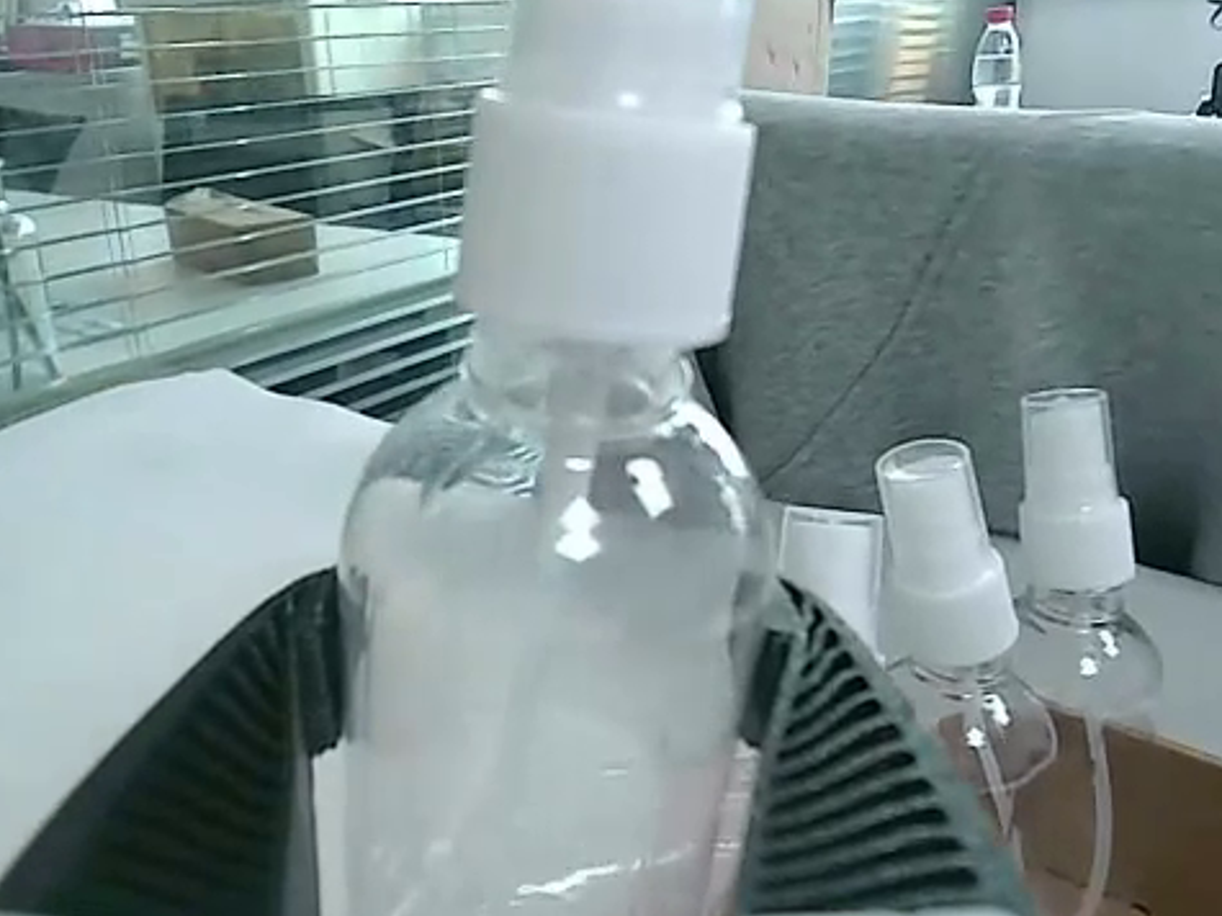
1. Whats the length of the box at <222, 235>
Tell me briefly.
It's 12.7 cm long.
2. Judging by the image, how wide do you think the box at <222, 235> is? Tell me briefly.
About 6.3 cm, judging by the image.
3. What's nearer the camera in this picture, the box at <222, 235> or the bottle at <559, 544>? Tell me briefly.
the bottle
